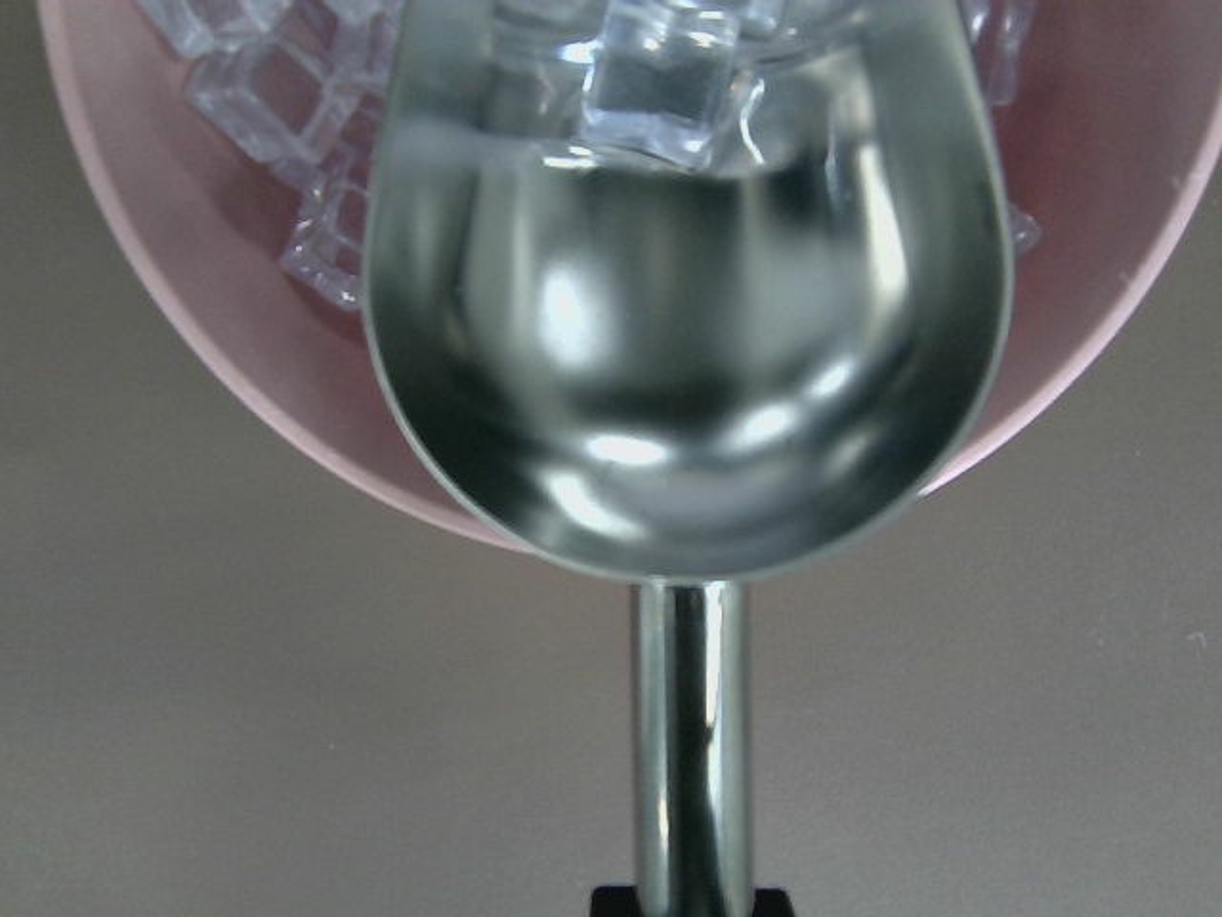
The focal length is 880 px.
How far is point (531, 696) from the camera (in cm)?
24.3
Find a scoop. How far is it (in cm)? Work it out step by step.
Location: (680, 377)
Edges: (424, 458), (942, 458)
Size in the image = 942 - 424 = 518 px
Real size: about 7.2 cm
Distance = focal length * real size / size in the image = 880 * 7.2 / 518 = 12.2 cm
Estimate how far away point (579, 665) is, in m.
0.243
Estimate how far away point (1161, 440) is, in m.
0.244
